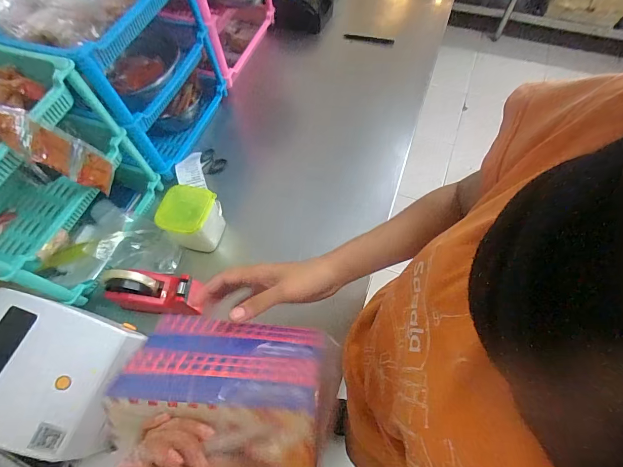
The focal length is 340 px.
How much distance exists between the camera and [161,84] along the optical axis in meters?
0.655

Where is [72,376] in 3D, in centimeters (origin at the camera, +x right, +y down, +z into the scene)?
(-31.8, 19.0, 44.8)

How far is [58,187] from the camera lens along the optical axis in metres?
0.597

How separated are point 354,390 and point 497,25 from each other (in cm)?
247.3

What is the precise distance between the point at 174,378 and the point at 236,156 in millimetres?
811

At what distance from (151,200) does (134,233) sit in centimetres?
8.5

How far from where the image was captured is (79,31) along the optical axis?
0.502 metres

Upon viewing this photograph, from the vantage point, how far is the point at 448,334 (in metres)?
0.256

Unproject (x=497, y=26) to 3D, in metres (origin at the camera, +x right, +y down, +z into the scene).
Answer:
(1.148, -1.283, 2.083)

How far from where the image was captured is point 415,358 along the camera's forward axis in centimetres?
28.6

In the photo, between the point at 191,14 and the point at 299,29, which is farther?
the point at 299,29

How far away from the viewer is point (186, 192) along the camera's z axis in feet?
2.055

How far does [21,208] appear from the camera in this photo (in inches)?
22.63

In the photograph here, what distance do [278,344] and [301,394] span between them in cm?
6.5

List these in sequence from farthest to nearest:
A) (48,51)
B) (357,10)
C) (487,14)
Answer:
(487,14)
(357,10)
(48,51)

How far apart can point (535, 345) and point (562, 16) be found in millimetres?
2816

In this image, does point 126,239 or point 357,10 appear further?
point 357,10

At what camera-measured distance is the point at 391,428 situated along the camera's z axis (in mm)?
294

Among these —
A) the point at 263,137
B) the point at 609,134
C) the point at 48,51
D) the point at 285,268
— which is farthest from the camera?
the point at 263,137

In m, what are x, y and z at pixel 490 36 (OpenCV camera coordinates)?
(1.097, -1.209, 2.070)

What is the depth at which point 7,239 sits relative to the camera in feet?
1.826

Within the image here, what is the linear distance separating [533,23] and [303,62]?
1.943 metres

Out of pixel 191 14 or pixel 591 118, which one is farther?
pixel 191 14
